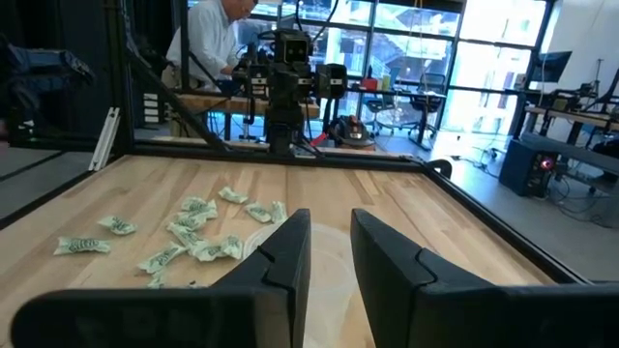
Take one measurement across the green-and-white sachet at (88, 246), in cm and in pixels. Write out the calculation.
Actual size ≈ 5.7 cm
Opposite edges: (58, 246), (109, 246)
Size in pixels = 109 − 58 = 51 px
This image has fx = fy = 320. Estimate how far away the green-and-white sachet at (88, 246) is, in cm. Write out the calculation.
Distance = focal length × actual size / size in pixels = 320 × 5.7 / 51 = 35.8 cm
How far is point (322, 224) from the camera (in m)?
0.499
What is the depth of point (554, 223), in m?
2.550
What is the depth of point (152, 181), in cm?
59.2
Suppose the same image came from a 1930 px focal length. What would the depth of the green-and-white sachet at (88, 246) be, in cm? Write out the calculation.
Distance = focal length × actual size / size in pixels = 1930 × 5.7 / 51 = 215.7 cm
